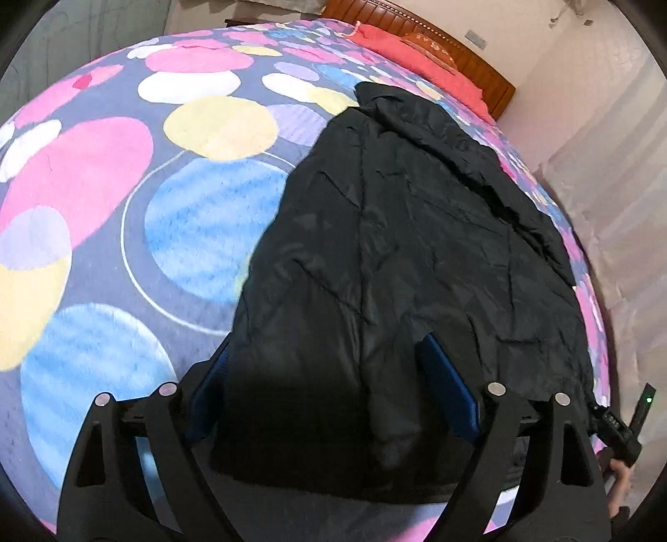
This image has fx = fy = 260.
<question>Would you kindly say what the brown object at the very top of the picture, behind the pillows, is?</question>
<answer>It is the wooden headboard of the bed.</answer>
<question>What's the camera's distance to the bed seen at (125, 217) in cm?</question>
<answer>10.8 cm</answer>
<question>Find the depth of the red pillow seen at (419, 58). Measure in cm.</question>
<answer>97.7 cm</answer>
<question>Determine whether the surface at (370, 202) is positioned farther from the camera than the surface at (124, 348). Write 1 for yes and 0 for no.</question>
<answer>1</answer>
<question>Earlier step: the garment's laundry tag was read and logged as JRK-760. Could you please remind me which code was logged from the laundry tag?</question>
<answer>The code logged from the laundry tag was JRK-760.</answer>
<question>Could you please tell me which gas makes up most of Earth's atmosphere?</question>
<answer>Nitrogen</answer>
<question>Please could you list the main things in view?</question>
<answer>Black jacket, bed, patterned bedsheet, pillows, headboard, curtain, grippers, part of a hand</answer>
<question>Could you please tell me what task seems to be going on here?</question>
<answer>A black garment laid out flat seems to be getting handled, perhaps to fold it.</answer>
